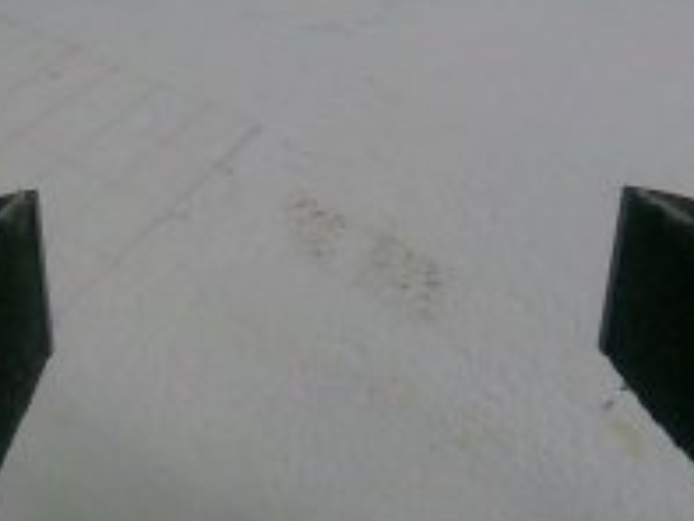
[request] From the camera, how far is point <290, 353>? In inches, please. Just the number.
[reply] 7.2
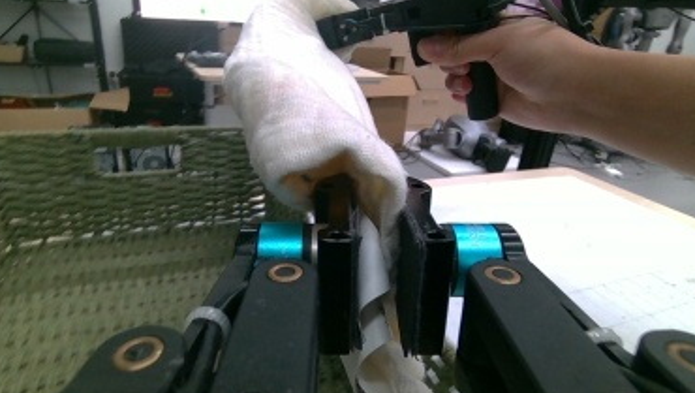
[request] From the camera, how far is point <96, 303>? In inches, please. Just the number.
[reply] 13.0
